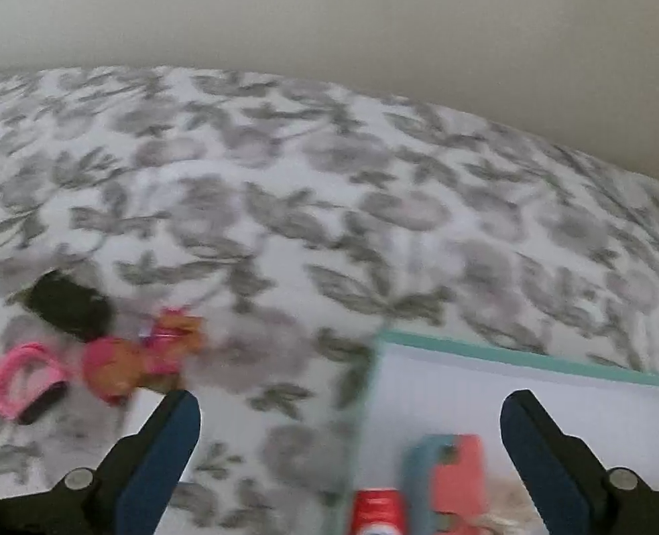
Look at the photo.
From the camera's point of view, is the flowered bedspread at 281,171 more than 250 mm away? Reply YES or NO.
YES
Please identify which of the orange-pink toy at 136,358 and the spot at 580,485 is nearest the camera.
The spot at 580,485
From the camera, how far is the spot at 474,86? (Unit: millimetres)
405 mm
